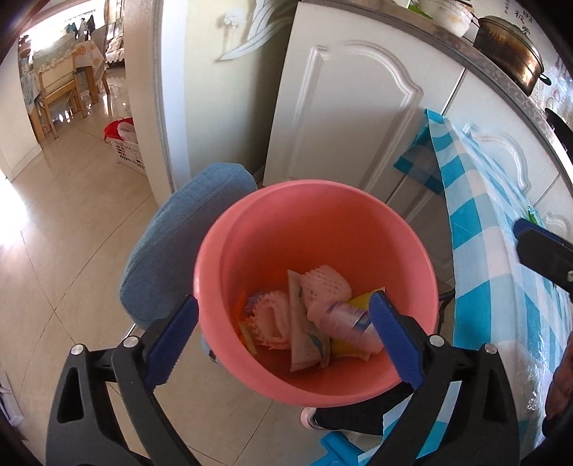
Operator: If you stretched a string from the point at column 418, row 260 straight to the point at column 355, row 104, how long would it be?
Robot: 41.4 centimeters
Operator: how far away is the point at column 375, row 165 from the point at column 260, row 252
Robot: 44.1 centimeters
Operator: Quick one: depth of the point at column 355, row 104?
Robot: 44.0 centimeters
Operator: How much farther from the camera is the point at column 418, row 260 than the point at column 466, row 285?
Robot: 6.3 centimeters
